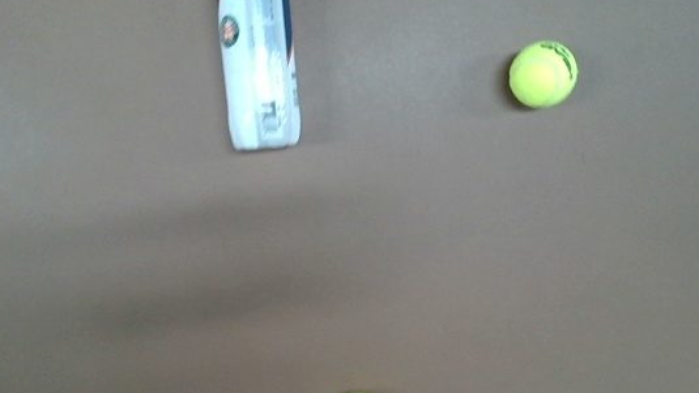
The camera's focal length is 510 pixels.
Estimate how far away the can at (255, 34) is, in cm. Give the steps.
True size ~ 7.2 cm
Edge pixels: (219, 38), (291, 32)
Size in pixels = sqrt((291 - 219)**2 + (38 - 32)**2) = 72 px
Distance = focal length * true size / size in pixels = 510 * 7.2 / 72 = 51.0 cm
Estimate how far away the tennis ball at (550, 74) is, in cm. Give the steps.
True size ~ 6.6 cm
Edge pixels: (510, 74), (578, 74)
Size in pixels = 578 - 510 = 68 px
Distance = focal length * true size / size in pixels = 510 * 6.6 / 68 = 49.5 cm
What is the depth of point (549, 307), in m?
0.623
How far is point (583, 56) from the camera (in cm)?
55.8
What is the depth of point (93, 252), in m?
0.608
